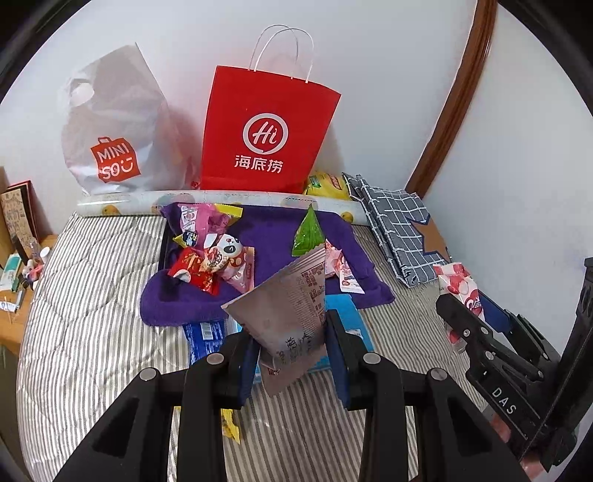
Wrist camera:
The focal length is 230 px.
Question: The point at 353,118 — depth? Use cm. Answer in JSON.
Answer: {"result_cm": 50.7}

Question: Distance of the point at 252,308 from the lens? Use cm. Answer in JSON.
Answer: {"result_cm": 8.8}

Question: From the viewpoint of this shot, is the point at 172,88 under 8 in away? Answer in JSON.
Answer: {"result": false}

